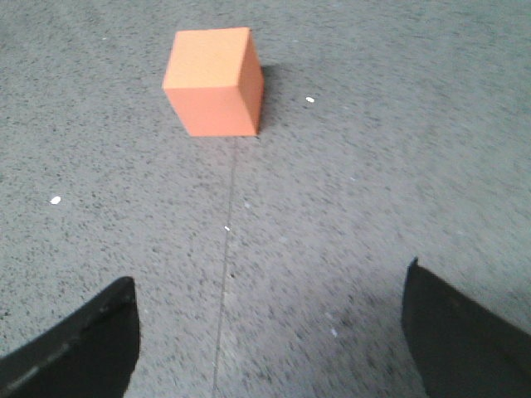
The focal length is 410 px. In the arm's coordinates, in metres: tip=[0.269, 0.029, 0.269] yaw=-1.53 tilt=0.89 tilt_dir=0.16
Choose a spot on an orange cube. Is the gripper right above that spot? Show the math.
Orange cube: at (212, 86)
Where the gripper would land: (313, 368)
Gap right in the picture ≈ -0.056 m
Gap up in the picture ≈ 0.184 m
Picture right, in the arm's axes = (cos(yaw), sin(yaw)) = (cos(-1.53), sin(-1.53)) = (0.041, -0.999)
Picture up, in the arm's axes = (-sin(yaw), cos(yaw)) = (0.999, 0.041)
Move = gap right × picture right + gap up × picture up = -0.056 × (0.041, -0.999) + 0.184 × (0.999, 0.041) = (0.182, 0.063) m
Goal = tip + move = (0.269, 0.029) + (0.182, 0.063) = (0.451, 0.092) m
Distance to move = √(0.182² + 0.063²) = 0.193 m
Lined up (within 0.02 m)? 0.193 ≥ 0.02, so no
